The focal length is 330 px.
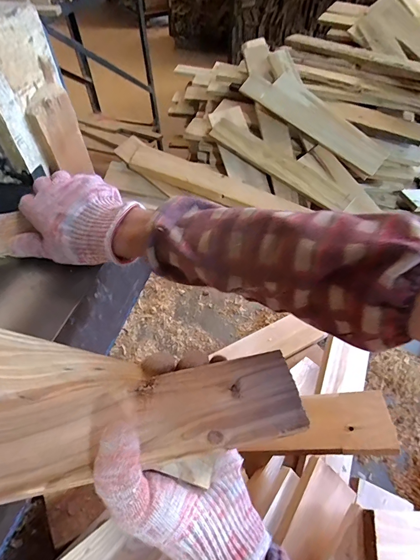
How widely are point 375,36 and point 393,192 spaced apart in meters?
0.506

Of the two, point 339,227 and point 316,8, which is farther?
point 316,8

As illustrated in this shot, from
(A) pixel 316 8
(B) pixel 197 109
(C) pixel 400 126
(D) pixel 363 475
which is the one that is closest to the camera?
(D) pixel 363 475

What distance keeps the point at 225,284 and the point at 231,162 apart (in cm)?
53.0

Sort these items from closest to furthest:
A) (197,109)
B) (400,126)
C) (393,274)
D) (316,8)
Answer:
1. (393,274)
2. (400,126)
3. (197,109)
4. (316,8)

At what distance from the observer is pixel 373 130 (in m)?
0.708

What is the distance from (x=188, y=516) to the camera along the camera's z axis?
21.5cm

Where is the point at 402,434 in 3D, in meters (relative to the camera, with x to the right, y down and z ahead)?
(0.290, 0.233, 0.497)

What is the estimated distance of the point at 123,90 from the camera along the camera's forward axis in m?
1.791

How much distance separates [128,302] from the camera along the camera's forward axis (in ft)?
1.505

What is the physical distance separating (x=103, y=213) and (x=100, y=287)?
0.087 m

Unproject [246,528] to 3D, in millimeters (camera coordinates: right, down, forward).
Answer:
(25, 175, 232)

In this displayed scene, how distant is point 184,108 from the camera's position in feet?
3.321

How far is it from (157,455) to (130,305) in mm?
268

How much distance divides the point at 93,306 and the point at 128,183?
45.0 cm

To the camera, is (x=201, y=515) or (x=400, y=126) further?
(x=400, y=126)

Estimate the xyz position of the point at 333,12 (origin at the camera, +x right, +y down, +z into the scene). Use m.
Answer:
(0.398, -0.863, 1.061)

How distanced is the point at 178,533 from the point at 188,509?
14 mm

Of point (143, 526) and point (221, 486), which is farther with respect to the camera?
point (221, 486)

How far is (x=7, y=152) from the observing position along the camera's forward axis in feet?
1.445

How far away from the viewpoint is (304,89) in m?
0.735

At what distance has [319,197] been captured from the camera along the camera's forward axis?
0.658m

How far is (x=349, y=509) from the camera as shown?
32.3 cm
